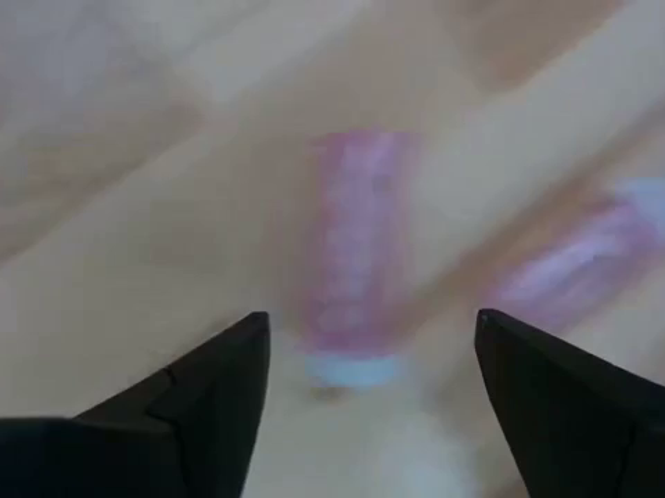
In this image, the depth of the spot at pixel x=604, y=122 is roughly 14.8 cm.
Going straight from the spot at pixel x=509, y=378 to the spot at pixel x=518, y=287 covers 6.0 cm.
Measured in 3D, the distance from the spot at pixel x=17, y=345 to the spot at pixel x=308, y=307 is 7.5 cm.
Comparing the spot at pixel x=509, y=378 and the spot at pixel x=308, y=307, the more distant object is the spot at pixel x=308, y=307.
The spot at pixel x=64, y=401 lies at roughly 11.6 cm from the camera.
